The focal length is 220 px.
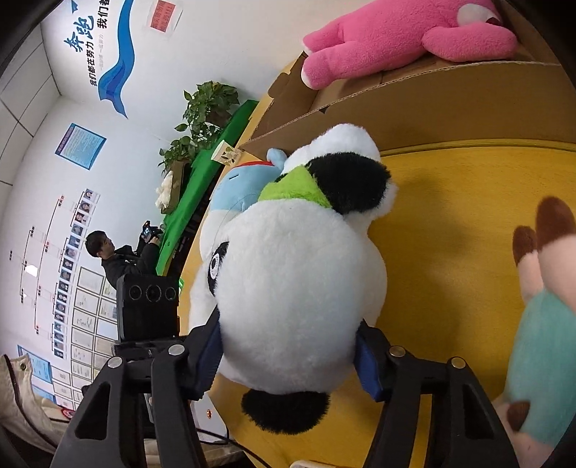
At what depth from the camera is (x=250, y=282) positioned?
0.091m

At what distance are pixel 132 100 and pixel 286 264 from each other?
7.205ft

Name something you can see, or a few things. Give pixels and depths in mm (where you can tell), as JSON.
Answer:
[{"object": "brown cardboard box", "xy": [450, 100]}, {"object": "yellow wooden table", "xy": [461, 187], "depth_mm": 135}, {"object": "round white-and-black plush panda", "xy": [298, 288], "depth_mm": 88}, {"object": "pink plush", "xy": [407, 31]}]

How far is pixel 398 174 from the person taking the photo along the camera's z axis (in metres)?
0.190

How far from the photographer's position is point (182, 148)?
1.894 m

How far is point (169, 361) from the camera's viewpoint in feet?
0.204

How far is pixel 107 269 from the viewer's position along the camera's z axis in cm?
109.5

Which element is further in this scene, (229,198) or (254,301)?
(229,198)

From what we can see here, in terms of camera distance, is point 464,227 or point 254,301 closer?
point 254,301

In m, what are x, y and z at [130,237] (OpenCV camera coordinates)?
(-1.612, 0.016, 1.866)

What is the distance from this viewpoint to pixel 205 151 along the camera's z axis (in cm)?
145.0

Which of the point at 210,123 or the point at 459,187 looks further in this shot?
the point at 210,123

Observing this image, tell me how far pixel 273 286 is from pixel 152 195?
241.4 centimetres

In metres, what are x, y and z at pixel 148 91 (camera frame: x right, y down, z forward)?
(-1.063, -1.126, 1.211)

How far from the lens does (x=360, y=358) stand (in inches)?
3.28

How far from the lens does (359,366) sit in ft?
0.270

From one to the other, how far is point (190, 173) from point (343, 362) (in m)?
1.719

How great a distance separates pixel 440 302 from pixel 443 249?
3.9 centimetres
